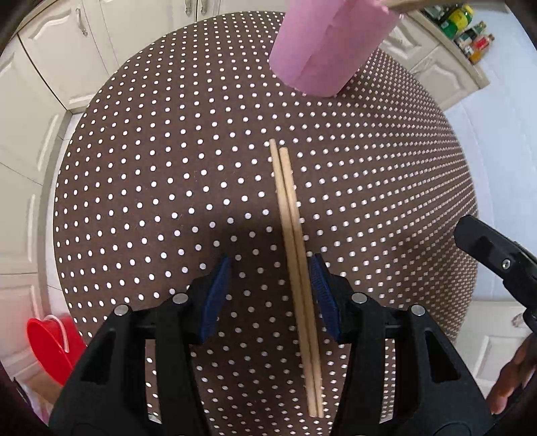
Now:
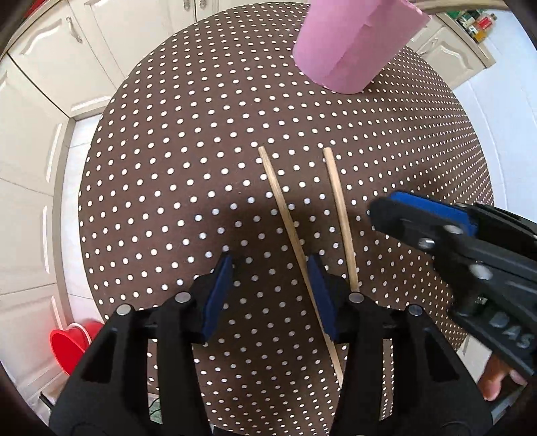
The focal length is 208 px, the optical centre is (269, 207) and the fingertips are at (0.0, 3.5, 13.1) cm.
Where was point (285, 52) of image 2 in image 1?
[262, 56]
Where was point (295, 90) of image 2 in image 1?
[264, 90]
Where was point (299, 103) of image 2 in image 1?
[267, 103]
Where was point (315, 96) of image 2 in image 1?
[284, 97]
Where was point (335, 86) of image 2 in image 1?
[306, 89]
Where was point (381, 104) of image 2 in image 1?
[356, 110]
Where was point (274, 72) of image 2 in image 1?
[247, 73]
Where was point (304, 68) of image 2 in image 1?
[277, 71]
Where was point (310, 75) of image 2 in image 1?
[282, 78]
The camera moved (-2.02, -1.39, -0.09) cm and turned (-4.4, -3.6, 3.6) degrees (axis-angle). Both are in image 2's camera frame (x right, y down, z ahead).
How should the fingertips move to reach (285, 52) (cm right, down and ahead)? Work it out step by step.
Match in image 1: (262, 56)
Lens distortion: too large to triangulate
Depth by eye ≈ 14.6 cm
Right of the camera ≈ 1.4 cm
Down from the camera ≈ -13.8 cm
Offset = (right, down, depth) - fingertips = (1.4, -13.8, 14.6) - (0.0, 3.5, 13.1) = (1.4, -17.3, 1.5) cm
Between the fingers? no
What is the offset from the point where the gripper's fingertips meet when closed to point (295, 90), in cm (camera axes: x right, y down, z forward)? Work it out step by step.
Match in image 1: (264, 90)
Lens distortion: too large to triangulate
Depth by eye ≈ 14.1 cm
Right of the camera ≈ 2.0 cm
Down from the camera ≈ -9.1 cm
Offset = (right, down, depth) - fingertips = (2.0, -9.1, 14.1) - (0.0, 3.5, 13.1) = (2.0, -12.6, 1.0) cm
Between the fingers? no
